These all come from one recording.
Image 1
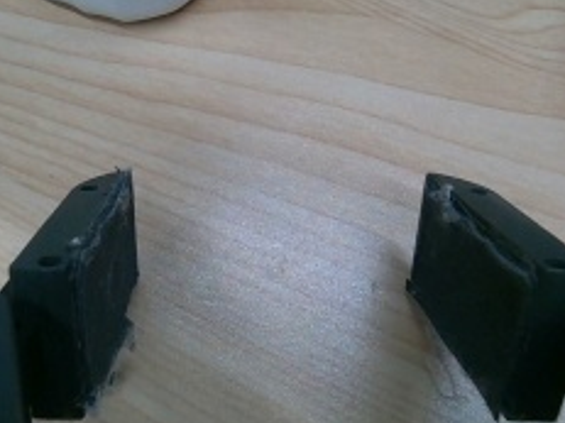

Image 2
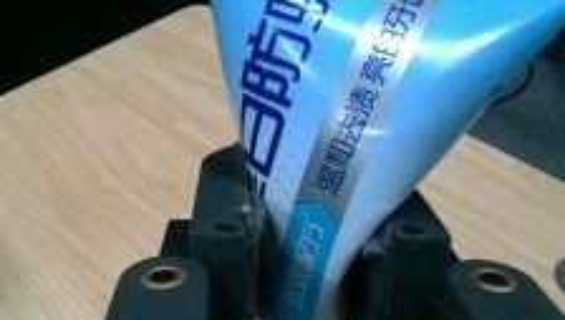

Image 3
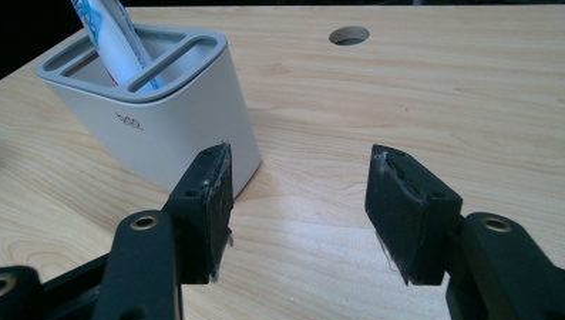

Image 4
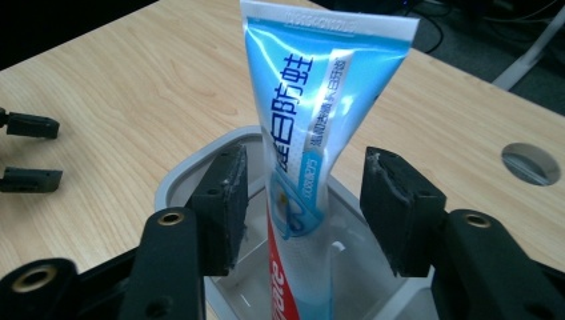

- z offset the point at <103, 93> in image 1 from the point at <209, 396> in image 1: 1.2 inches
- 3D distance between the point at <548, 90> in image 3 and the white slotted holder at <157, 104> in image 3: 12.3 inches
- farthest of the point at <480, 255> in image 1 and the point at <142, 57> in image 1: The point at <142, 57> in image 1
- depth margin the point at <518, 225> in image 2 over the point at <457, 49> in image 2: 14.7 inches
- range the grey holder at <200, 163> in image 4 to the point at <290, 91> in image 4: 3.1 inches
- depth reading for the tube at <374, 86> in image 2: 3.0 inches
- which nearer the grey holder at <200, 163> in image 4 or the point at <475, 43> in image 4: The grey holder at <200, 163> in image 4
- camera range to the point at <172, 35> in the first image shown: 5.4 inches
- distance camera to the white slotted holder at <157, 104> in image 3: 6.4 inches
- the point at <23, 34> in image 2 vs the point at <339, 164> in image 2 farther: The point at <23, 34> in image 2
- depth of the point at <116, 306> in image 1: 3.1 inches
